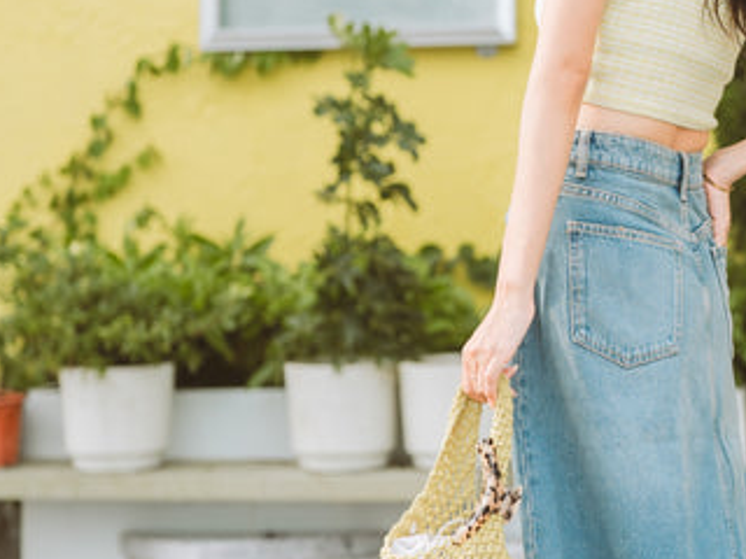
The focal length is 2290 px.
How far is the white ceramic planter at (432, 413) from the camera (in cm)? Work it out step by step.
Edges: (428, 356), (428, 470)
Real size ~ 27.4 cm
Apparent size = 470 - 356 = 114 px
Distance from the camera = focal length * real size / apparent size = 2290 * 27.4 / 114 = 550.4 cm
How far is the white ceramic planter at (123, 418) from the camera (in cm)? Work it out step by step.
Edges: (62, 416), (171, 416)
Real size ~ 26.6 cm
Apparent size = 171 - 62 = 109 px
Distance from the camera = focal length * real size / apparent size = 2290 * 26.6 / 109 = 558.8 cm
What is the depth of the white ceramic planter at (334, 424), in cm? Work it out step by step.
Edges: (287, 417), (397, 417)
Real size ~ 26.4 cm
Apparent size = 397 - 287 = 110 px
Distance from the camera = focal length * real size / apparent size = 2290 * 26.4 / 110 = 549.6 cm
